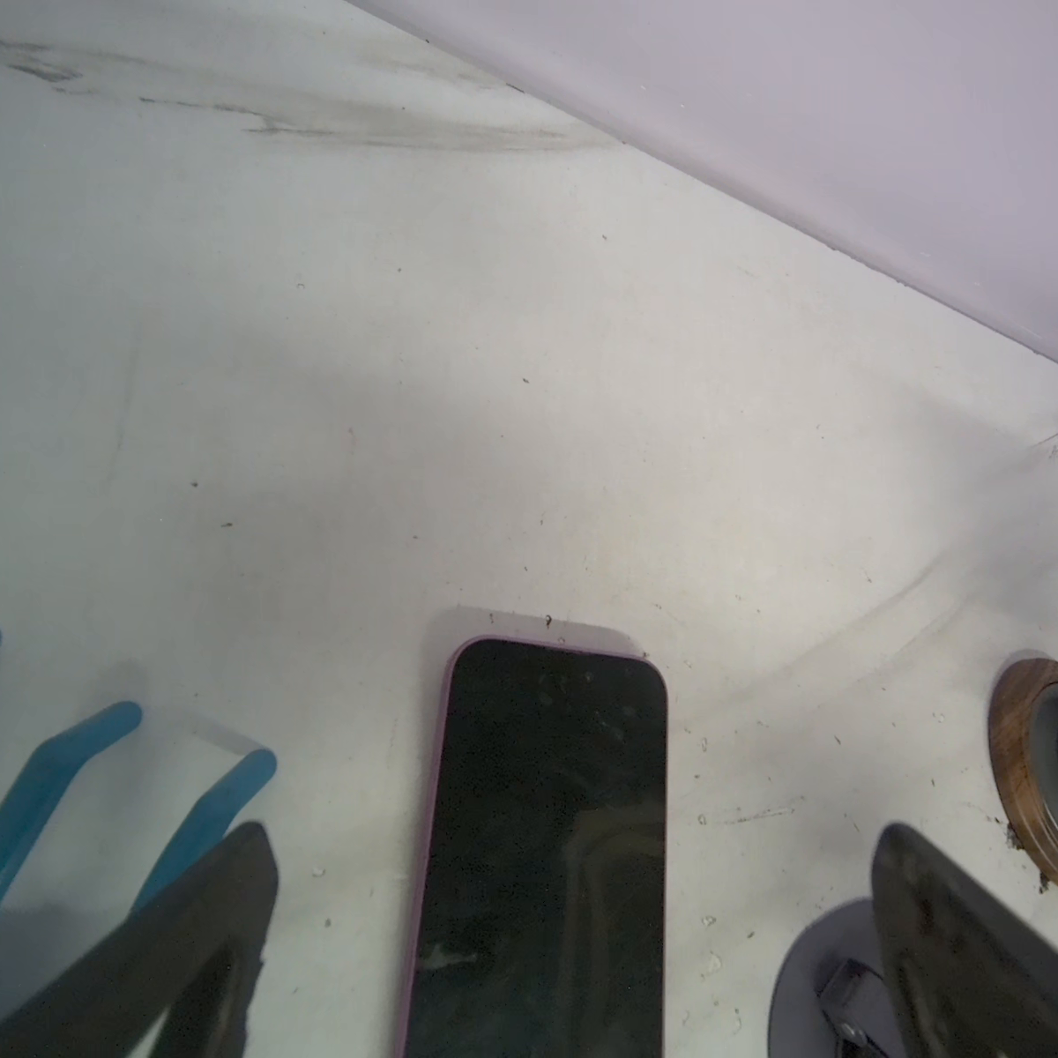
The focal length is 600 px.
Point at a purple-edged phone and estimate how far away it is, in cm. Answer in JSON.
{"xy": [538, 975], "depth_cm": 15.5}
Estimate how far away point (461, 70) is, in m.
0.253
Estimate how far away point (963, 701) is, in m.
0.261
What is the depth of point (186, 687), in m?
0.149
